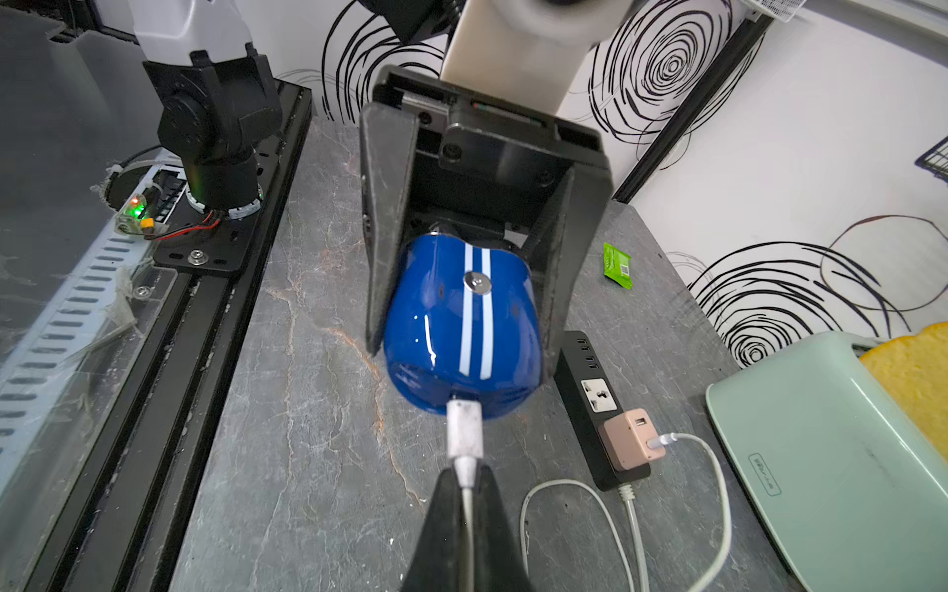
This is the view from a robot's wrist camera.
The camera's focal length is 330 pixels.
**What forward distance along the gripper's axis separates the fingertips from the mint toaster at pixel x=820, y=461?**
16.2 centimeters.

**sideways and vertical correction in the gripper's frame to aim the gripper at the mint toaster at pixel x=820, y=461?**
34.7 centimeters right / 19.3 centimeters down.

